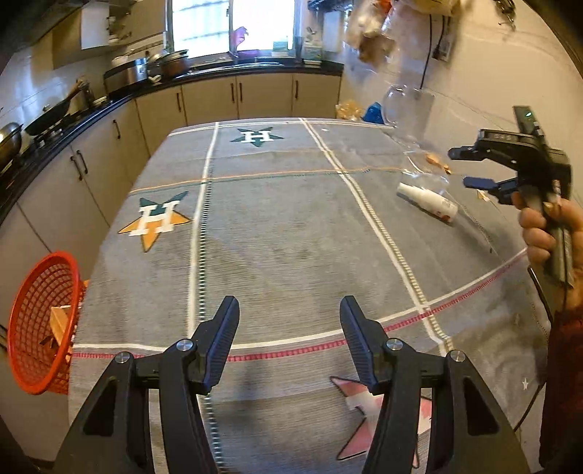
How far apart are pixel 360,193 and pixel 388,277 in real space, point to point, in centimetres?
13.7

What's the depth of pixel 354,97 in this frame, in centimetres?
109.9

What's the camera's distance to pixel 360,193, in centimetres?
29.9

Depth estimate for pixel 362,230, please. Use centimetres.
25.0

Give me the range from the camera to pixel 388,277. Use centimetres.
20.8

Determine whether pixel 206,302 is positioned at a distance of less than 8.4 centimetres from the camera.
Nope

